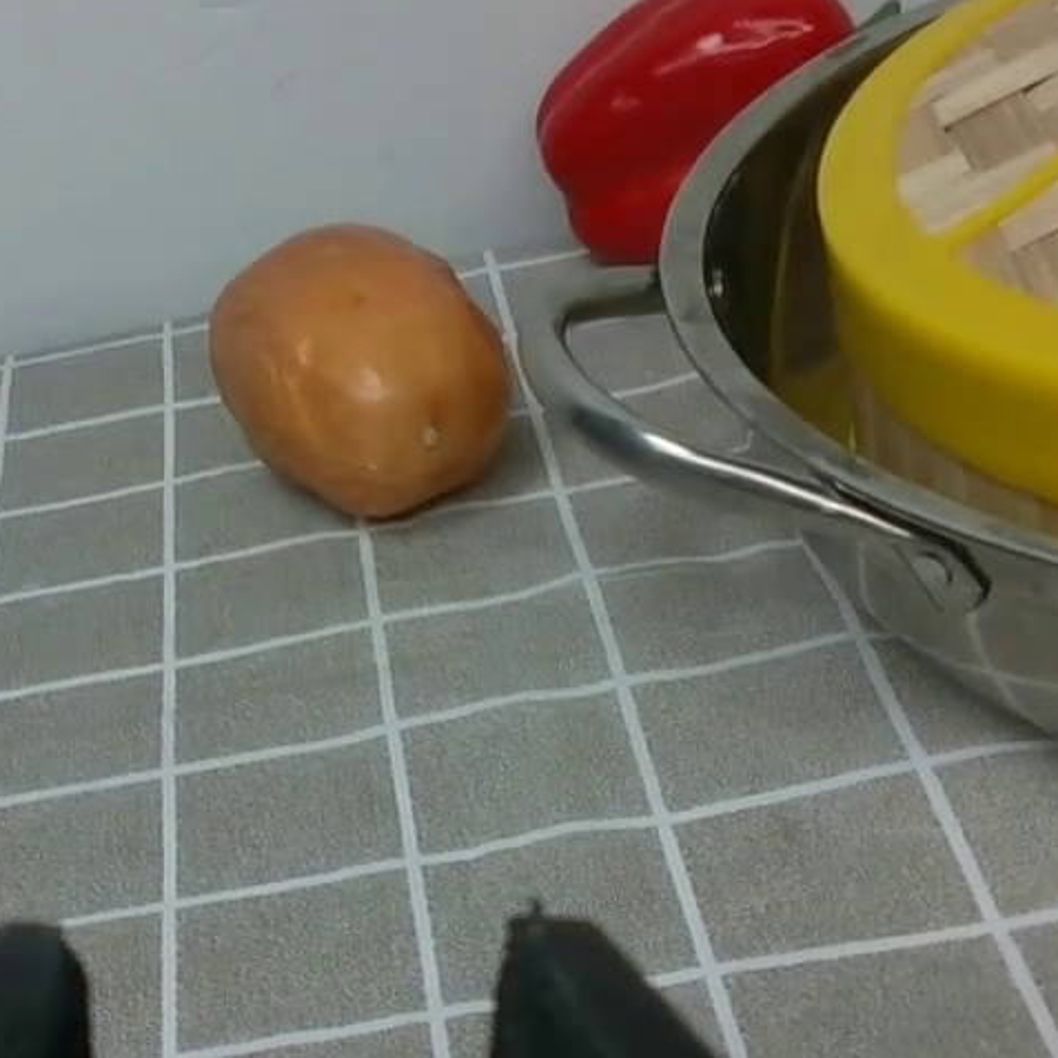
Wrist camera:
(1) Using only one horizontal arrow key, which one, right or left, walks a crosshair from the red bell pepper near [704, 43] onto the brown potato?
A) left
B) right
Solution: A
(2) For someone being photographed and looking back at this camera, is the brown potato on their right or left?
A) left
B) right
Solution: B
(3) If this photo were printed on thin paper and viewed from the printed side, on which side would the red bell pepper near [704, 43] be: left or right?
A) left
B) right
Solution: B
